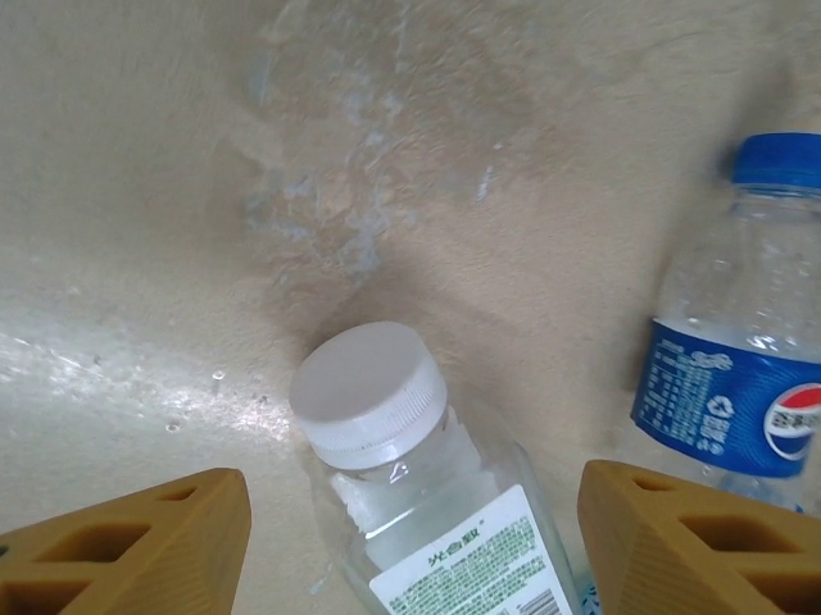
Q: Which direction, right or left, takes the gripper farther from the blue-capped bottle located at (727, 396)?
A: Left
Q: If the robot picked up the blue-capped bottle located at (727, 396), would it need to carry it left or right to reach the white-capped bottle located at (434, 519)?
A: Left
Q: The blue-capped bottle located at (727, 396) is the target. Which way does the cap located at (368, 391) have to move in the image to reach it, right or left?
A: Right
